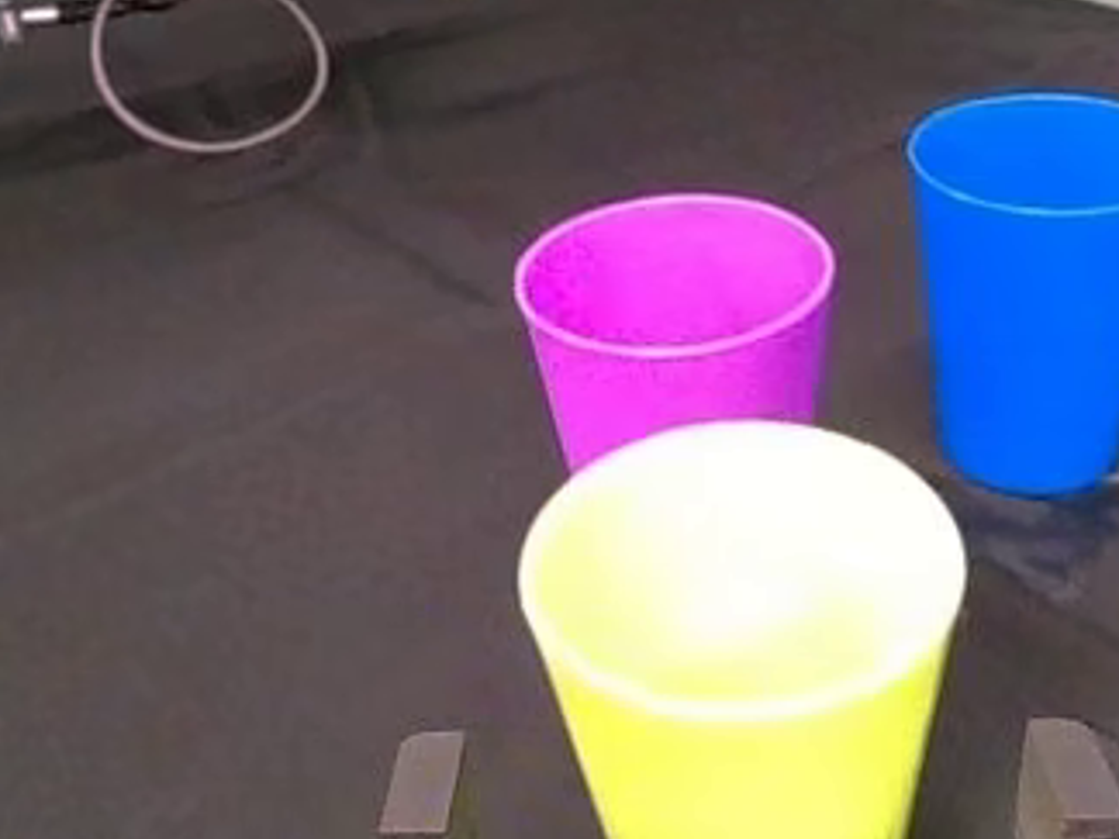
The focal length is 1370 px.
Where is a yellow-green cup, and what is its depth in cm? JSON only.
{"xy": [740, 585], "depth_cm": 21.8}
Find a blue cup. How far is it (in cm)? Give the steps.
Position in the image: (1048, 371)
Edges: (1055, 94), (1055, 492)
Size in pixels = 492 - 94 = 398 px
Actual size ≈ 9.6 cm
Depth = focal length × actual size / size in pixels = 1370 × 9.6 / 398 = 33.0 cm
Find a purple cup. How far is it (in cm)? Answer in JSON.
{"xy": [671, 309], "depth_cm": 30.9}
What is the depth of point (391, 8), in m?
0.683
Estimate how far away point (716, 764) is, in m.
0.172
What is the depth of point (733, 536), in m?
0.218
